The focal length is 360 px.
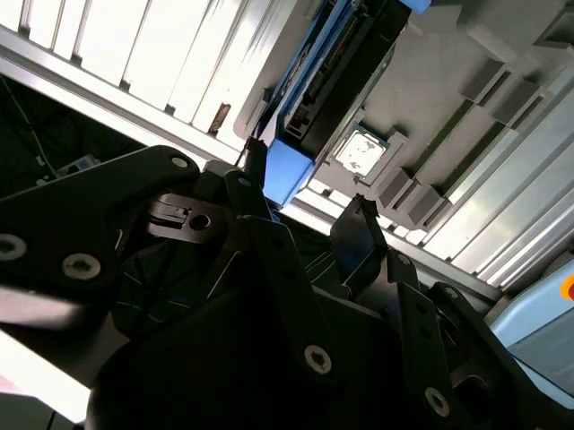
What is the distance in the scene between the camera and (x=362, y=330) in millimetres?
85

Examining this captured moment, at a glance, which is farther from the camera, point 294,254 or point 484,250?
point 484,250

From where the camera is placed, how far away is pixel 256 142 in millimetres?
146

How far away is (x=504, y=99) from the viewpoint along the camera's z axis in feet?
0.95

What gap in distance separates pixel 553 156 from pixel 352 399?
1.183ft

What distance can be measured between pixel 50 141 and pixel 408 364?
4.526 feet

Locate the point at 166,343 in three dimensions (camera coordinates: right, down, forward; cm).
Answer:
(-2.1, 2.3, 6.2)

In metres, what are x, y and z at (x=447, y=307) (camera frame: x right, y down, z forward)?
(0.051, 0.030, 0.111)

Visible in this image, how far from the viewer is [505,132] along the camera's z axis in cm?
30.3

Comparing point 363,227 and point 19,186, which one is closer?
point 363,227

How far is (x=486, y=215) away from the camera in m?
0.36

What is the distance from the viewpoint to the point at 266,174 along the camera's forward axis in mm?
159

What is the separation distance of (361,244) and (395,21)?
8.4 cm

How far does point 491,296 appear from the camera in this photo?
0.41 m

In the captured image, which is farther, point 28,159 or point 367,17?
point 28,159

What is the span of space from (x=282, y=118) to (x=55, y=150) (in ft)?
4.23

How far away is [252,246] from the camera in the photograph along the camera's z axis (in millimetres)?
85

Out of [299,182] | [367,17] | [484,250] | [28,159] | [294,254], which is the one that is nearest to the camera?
[294,254]

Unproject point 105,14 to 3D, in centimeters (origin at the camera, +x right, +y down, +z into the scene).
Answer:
(-13.7, -15.1, 26.6)

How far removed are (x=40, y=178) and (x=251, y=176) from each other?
4.571 ft

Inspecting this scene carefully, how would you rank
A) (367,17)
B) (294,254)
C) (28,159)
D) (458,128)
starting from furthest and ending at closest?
(28,159), (458,128), (367,17), (294,254)

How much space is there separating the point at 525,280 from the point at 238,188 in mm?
414

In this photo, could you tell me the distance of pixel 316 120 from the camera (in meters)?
0.15
